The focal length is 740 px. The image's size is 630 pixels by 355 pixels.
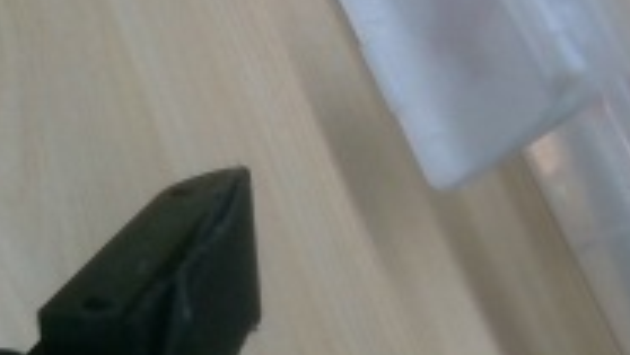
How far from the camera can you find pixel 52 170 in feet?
0.807

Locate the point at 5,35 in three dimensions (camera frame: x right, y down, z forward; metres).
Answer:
(-0.098, -0.046, 0.257)

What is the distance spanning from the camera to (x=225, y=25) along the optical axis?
9.92 inches

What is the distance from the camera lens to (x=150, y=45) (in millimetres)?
252

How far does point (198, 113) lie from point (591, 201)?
130 millimetres

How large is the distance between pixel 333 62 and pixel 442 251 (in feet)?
0.236

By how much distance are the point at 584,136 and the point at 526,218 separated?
3.4 cm

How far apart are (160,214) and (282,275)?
0.475 feet

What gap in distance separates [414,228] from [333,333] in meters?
0.041

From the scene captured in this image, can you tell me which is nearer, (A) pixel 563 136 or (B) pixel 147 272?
(B) pixel 147 272

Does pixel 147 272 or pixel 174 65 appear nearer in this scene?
pixel 147 272

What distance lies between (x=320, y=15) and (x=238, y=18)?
27mm

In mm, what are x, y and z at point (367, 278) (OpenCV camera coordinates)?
(17, 31, 229)

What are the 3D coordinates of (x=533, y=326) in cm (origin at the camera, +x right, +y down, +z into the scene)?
(6.8, 4.6, 22.1)

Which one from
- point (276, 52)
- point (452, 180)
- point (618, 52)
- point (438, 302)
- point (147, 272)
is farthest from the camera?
point (276, 52)

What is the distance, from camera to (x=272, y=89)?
9.66 inches

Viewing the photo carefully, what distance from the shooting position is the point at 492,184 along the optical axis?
23.2 centimetres

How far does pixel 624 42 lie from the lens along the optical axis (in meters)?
0.238

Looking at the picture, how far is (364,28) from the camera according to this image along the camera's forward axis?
19.2cm

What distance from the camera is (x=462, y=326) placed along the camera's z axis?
0.733 ft

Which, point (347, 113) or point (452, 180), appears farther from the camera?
point (347, 113)

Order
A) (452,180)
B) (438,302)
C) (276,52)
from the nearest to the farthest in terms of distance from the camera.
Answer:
(452,180) < (438,302) < (276,52)

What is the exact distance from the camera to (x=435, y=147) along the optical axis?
0.180 m
